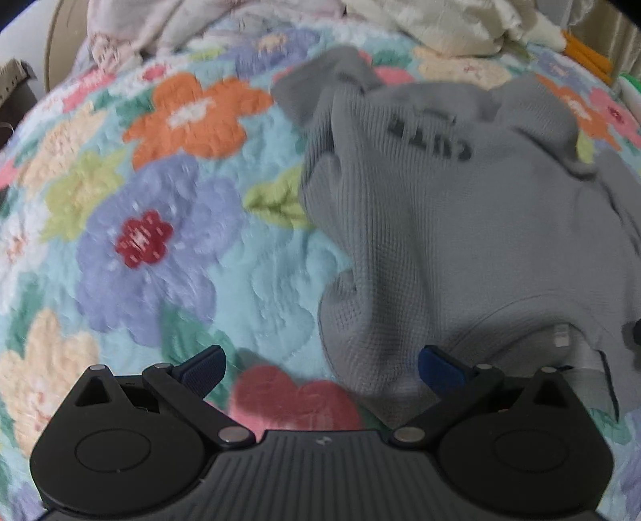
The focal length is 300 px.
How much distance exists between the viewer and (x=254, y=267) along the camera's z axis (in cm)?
18.9

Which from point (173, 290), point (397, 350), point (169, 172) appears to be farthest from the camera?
point (169, 172)

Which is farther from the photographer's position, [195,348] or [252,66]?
[252,66]

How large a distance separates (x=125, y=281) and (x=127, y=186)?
106mm

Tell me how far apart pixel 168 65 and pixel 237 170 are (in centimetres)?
32.8

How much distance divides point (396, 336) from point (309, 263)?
2.95 inches

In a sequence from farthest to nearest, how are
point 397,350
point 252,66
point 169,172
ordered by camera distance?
point 252,66 > point 169,172 > point 397,350

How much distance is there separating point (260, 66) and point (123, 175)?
0.225m

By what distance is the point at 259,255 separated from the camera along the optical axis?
192 mm

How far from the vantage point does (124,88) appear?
0.318 meters

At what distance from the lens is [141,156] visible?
0.817 feet

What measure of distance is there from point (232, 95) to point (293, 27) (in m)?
0.226

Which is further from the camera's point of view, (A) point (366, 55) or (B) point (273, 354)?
(A) point (366, 55)

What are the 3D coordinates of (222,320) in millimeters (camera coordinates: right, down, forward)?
(-61, 25, 175)

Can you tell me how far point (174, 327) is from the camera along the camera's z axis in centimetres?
17.3

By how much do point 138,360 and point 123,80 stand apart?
46.3 centimetres

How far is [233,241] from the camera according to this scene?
0.198 m

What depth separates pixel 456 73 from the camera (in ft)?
1.019

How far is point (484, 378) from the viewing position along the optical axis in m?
0.084

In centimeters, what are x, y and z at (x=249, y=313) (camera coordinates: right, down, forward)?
(-4.4, 2.0, 17.7)

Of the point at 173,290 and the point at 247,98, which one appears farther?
the point at 247,98

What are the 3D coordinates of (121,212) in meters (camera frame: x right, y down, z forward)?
(-0.177, -0.059, 0.217)

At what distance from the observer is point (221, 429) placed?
0.062 metres
